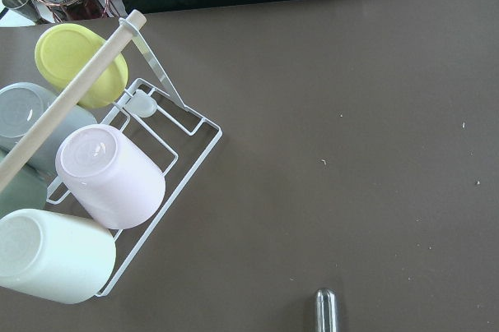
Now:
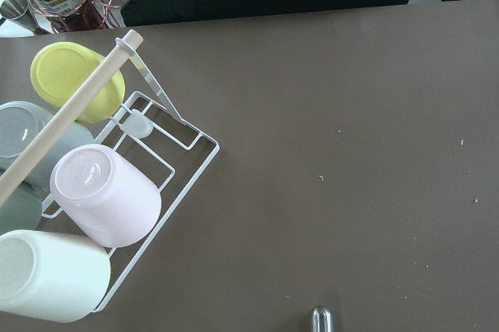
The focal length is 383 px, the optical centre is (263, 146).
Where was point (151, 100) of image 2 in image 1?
[154, 87]
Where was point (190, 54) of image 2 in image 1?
[192, 41]
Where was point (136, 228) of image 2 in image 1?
[141, 208]
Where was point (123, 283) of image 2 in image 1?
[129, 266]
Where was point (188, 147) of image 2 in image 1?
[191, 132]
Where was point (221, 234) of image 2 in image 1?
[224, 218]
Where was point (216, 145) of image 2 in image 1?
[218, 130]
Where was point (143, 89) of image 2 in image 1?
[146, 77]
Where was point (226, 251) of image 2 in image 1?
[230, 234]
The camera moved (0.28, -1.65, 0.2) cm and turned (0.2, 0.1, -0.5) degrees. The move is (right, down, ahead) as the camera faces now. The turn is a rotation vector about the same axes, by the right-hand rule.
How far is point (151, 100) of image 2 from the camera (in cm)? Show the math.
Same point in image 1: (154, 87)
Lens distortion: small
With the camera's turn undone = (154, 87) rotated by (-0.2, -0.1, 0.5) degrees = (154, 87)
Shift in y = 87 − 100 = -13 px
Pixels from centre = 87 − 146 = -59 px
Depth = (focal length × move down − pixels from centre × move ahead) ÷ shift = (383 × (-1.65) − (-59) × 0.2) ÷ (-13) = (-631.95 − (-11.8)) ÷ (-13) = -620.15 ÷ (-13) = 47.7 cm
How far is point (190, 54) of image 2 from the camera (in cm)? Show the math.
Same point in image 1: (192, 41)
Lens distortion: small
With the camera's turn undone = (192, 41) rotated by (-0.2, -0.1, 0.5) degrees = (192, 42)
Shift in y = 42 − 54 = -12 px
Pixels from centre = 42 − 146 = -104 px
Depth = (focal length × move down − pixels from centre × move ahead) ÷ shift = (383 × (-1.65) − (-104) × 0.2) ÷ (-12) = (-631.95 − (-20.8)) ÷ (-12) = -611.15 ÷ (-12) = 50.9 cm
